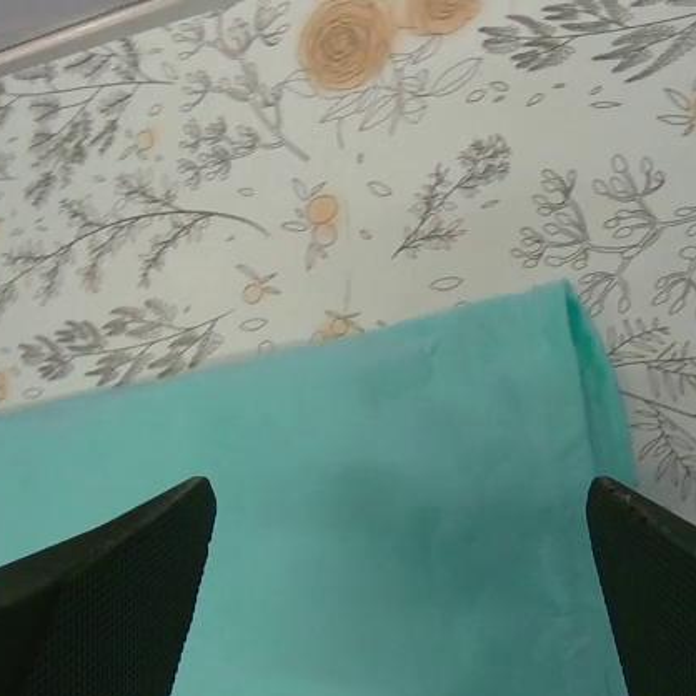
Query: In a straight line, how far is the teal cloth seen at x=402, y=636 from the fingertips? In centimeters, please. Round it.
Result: 10 cm
